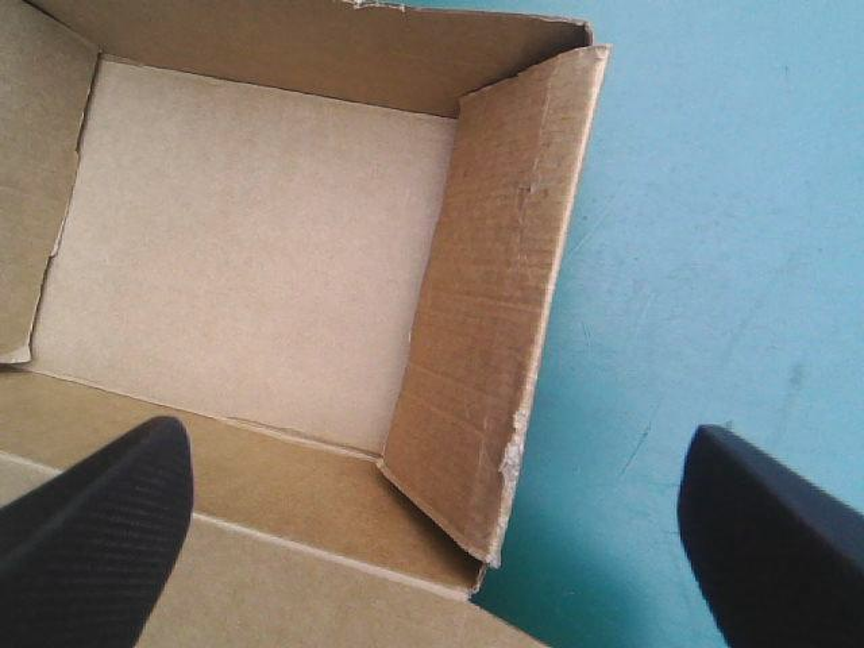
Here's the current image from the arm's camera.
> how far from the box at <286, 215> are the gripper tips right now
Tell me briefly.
Around 24.2 cm to the box at <286, 215>.
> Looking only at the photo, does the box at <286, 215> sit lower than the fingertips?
No.
